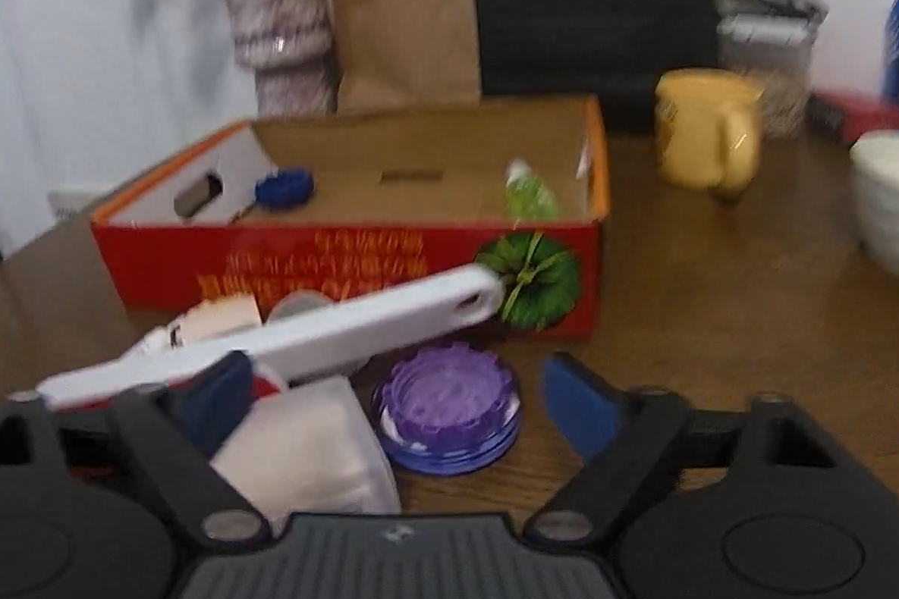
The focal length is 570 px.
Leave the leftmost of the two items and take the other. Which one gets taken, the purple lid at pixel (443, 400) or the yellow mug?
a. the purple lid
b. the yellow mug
b

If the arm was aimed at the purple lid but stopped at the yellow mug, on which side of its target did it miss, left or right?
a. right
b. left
a

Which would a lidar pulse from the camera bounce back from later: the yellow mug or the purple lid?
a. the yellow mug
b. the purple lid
a

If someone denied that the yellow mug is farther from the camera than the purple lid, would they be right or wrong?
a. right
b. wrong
b

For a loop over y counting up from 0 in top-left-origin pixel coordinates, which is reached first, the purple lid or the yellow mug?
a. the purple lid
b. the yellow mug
b

